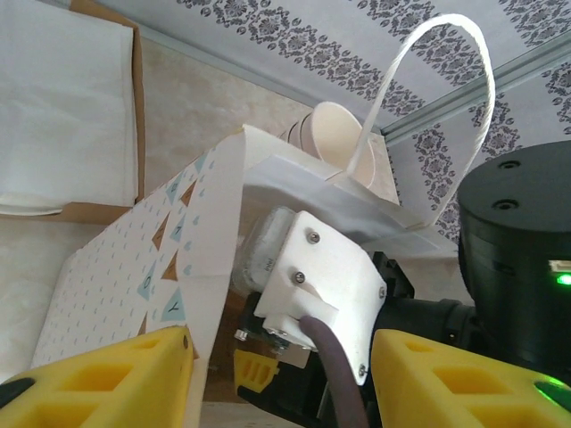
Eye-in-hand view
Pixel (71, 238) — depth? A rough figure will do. ~32 cm
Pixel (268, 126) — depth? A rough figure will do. ~56 cm
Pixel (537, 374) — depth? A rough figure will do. ~7 cm
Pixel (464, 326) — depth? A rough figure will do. ~16 cm
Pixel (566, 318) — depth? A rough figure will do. ~10 cm
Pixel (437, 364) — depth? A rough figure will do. ~7 cm
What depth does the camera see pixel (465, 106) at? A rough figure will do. ~75 cm
